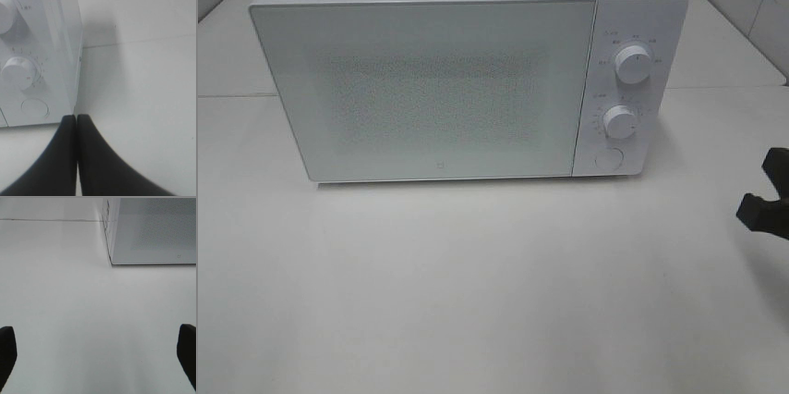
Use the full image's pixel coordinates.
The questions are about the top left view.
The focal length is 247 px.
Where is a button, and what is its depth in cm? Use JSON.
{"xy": [34, 107], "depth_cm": 32.4}
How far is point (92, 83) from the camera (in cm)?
42.3
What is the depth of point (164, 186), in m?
0.251
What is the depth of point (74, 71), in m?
0.379
